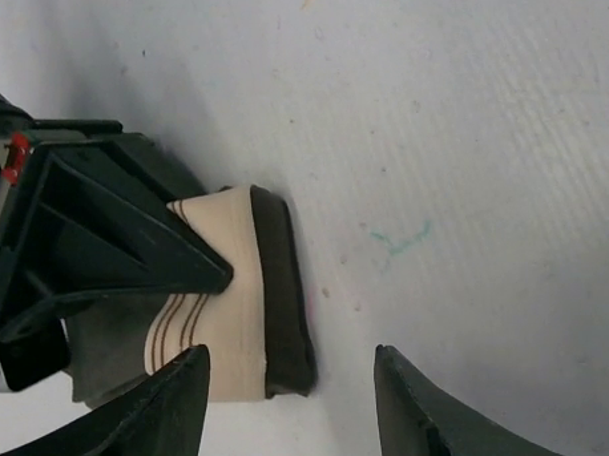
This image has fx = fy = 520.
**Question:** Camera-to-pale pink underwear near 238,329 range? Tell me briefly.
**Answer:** About 18.4cm.

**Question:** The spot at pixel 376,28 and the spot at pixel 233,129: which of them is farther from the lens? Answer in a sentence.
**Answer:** The spot at pixel 233,129 sits farther back.

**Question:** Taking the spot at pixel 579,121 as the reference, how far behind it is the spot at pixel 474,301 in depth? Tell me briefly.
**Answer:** Approximately 2.2cm.

